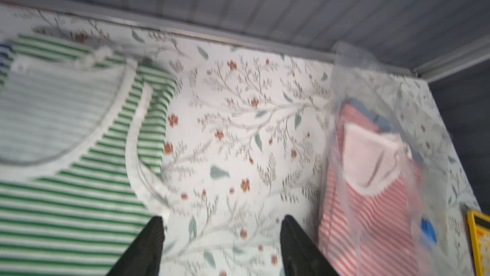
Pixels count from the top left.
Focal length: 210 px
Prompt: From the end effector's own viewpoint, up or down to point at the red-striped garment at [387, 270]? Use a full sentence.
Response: To aim directly at the red-striped garment, the end effector must shift, in its own camera frame, down.

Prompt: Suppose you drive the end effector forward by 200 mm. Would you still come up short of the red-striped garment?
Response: No

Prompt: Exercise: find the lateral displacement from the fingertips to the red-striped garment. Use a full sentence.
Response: To be in line with the red-striped garment, the fingertips should slide 252 mm to the right.

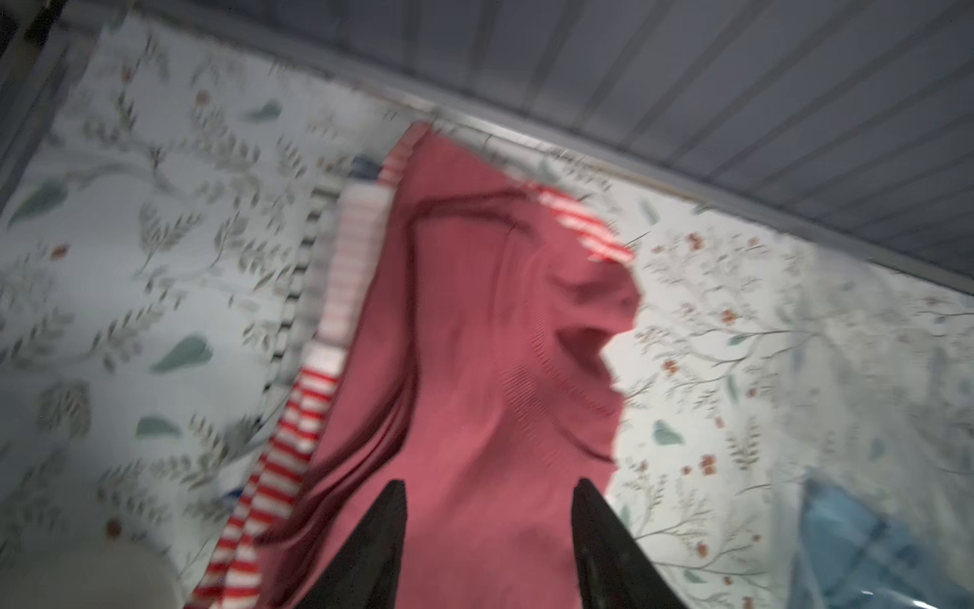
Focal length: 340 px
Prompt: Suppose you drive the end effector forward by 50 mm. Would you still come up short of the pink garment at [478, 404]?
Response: Yes

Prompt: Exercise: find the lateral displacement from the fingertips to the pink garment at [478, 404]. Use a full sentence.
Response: To be in line with the pink garment at [478, 404], the fingertips should slide 5 mm to the left.

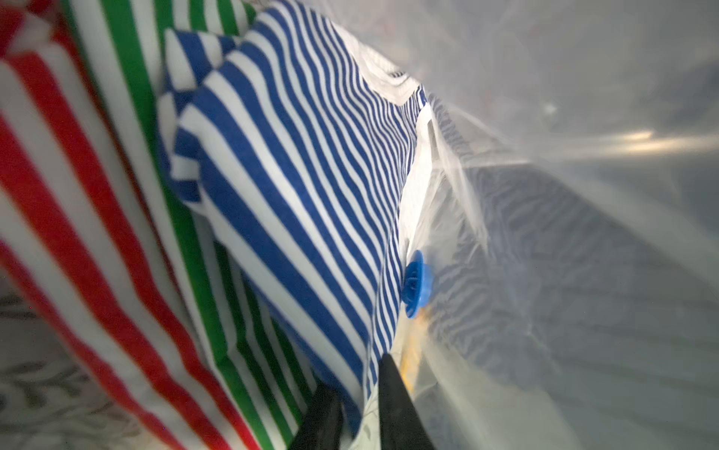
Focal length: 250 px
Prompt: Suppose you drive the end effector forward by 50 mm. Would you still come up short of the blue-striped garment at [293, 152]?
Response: No

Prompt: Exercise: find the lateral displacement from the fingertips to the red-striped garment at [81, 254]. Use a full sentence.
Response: To be in line with the red-striped garment at [81, 254], the fingertips should slide 71 mm to the left.

